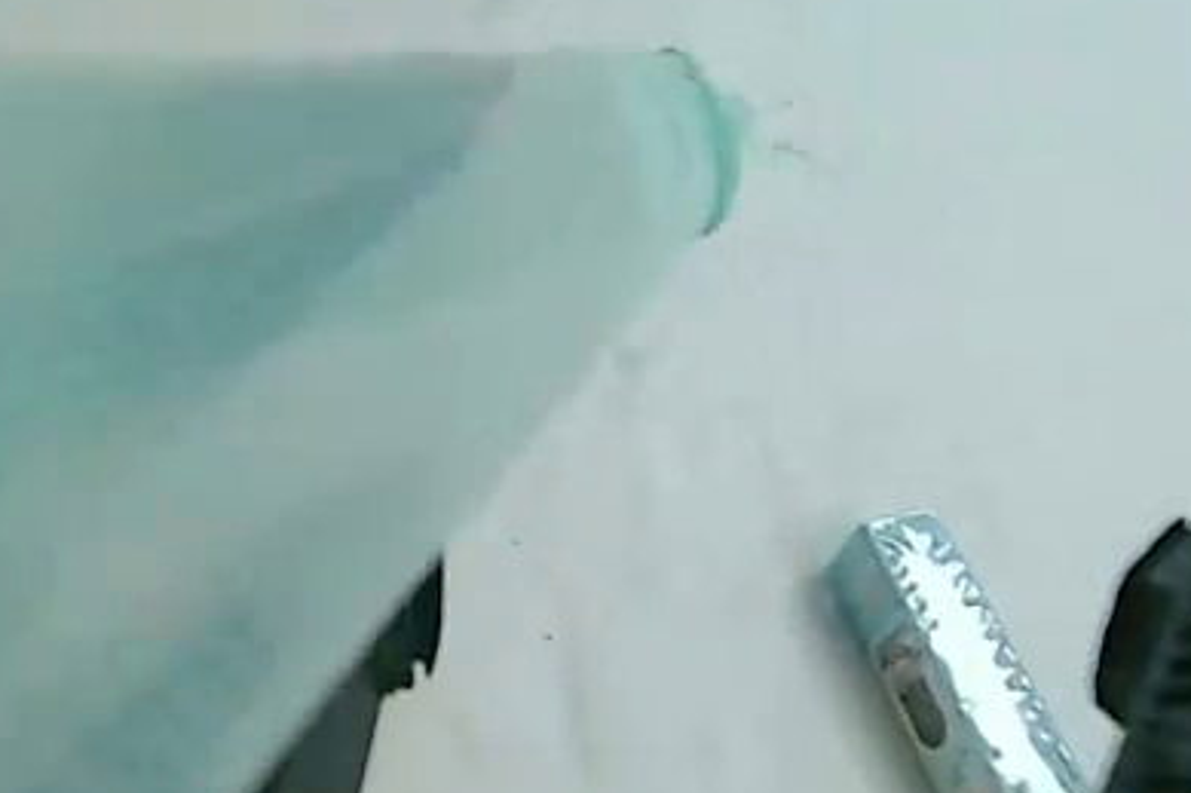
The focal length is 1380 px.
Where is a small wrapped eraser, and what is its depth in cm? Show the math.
Pixel: (953, 690)
Endpoints: (903, 726), (1021, 668)
Apparent size = sqrt((1021 - 903)**2 + (726 - 668)**2) = 131 px
Real size ~ 2.0 cm
Distance from the camera = focal length * real size / apparent size = 1380 * 2.0 / 131 = 21.1 cm
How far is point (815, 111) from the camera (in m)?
0.313
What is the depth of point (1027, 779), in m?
0.203
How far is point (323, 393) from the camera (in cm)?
18.2
